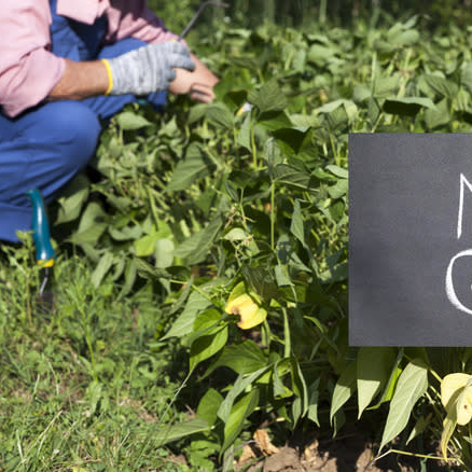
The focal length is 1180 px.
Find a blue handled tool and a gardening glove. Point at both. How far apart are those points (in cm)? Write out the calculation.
Blue handled tool: at (41, 236), depth ~ 230.5 cm
Gardening glove: at (147, 68), depth ~ 237.0 cm
Difference across the image ~ 39.0 cm
Depth difference = 237.0 - 230.5 = 6.5 cm
Total distance = sqrt(difference across the image**2 + depth difference**2) = sqrt(39.0**2 + 6.5**2) = 39.5 cm
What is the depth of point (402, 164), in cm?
160.0
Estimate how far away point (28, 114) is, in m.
2.288
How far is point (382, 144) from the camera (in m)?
1.598
